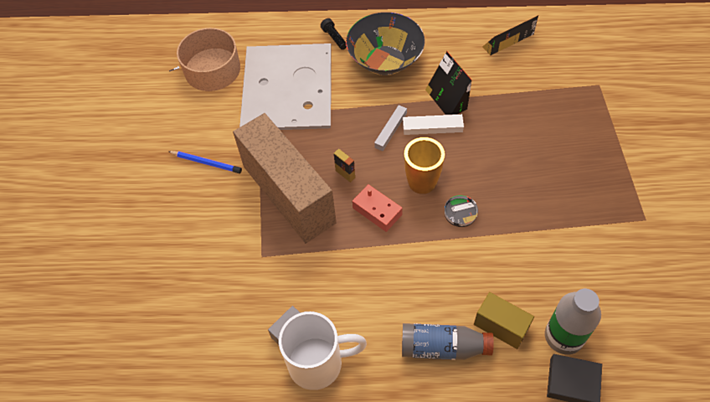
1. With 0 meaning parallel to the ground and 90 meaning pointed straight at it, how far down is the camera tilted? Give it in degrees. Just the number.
59
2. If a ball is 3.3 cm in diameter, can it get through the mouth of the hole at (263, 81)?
No.
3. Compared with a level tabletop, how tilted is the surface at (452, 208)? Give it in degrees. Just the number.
0
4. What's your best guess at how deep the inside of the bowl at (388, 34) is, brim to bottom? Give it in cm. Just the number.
5.0
